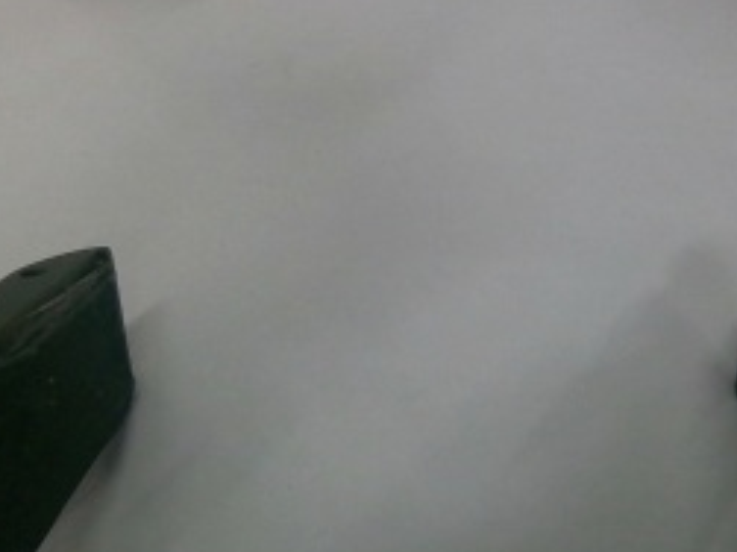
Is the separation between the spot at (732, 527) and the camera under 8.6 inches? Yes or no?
yes
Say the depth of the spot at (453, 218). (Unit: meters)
It's roughly 0.108 meters from the lens.
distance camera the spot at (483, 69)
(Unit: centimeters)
12.1 centimeters from the camera.
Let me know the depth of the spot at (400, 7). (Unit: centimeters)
The depth is 12.7 centimeters.
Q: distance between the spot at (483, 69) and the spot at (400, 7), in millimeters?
About 22 millimeters.
